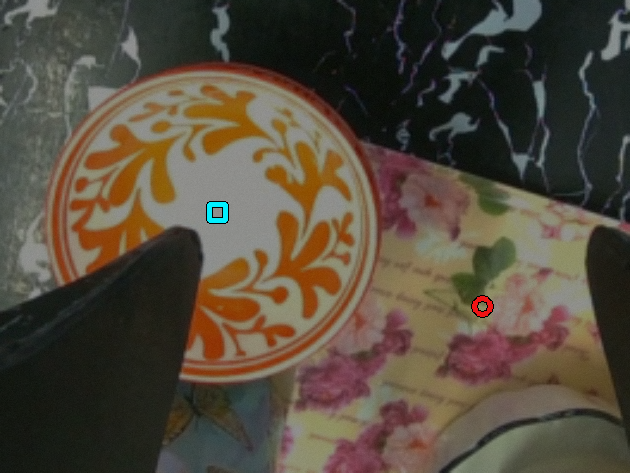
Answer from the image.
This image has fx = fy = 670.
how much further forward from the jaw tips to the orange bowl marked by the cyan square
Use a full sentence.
To be level with the orange bowl marked by the cyan square, the gripper must still advance 3.2 inches.
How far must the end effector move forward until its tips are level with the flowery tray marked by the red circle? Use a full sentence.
The flowery tray marked by the red circle lies ahead of the gripper tips, along the gripper axis, by 2.8 inches.
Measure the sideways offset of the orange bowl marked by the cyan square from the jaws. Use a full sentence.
The left/right gap between the gripper fingers and the orange bowl marked by the cyan square measures 2.9 inches left.
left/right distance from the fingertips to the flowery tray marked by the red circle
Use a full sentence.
Taken left-right from the claw, the flowery tray marked by the red circle is located 1.6 inches right.
